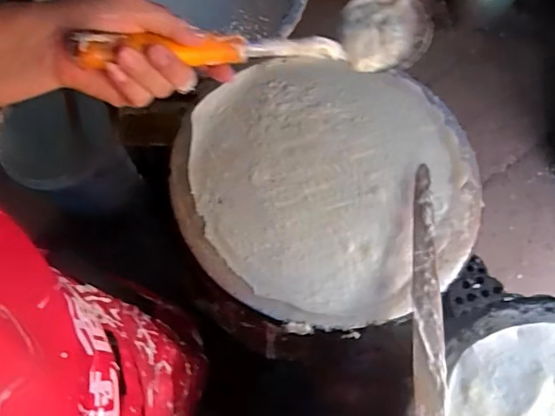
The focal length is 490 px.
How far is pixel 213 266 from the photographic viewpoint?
21.31 inches

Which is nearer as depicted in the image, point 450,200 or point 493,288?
point 450,200

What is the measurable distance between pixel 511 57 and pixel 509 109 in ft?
0.61

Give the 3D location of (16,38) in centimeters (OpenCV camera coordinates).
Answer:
(-18.3, -11.9, 34.2)

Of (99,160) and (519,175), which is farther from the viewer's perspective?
(519,175)

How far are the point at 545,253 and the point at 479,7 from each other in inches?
36.36

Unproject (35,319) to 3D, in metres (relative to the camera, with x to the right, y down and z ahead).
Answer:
(-0.140, 0.064, 0.280)

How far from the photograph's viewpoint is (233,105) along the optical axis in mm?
626

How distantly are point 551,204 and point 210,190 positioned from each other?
4.224 ft

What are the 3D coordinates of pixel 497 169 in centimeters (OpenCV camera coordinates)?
(71.6, -12.5, 159.1)

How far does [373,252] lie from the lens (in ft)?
1.83

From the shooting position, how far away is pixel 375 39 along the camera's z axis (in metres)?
0.53

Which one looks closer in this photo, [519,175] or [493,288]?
[493,288]

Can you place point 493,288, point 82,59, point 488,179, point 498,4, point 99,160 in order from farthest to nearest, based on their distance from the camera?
point 498,4, point 488,179, point 99,160, point 493,288, point 82,59

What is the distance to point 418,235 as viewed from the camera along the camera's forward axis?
547mm

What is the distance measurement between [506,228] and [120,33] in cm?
144.8

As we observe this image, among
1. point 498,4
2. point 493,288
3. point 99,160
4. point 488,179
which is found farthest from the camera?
point 498,4

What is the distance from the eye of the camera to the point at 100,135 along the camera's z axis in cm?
109.1

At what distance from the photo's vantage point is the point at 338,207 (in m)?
0.57

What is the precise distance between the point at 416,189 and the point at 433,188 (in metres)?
0.03

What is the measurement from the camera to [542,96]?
5.281 feet

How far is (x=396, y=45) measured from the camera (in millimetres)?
526

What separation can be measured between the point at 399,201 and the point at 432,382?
20.4cm
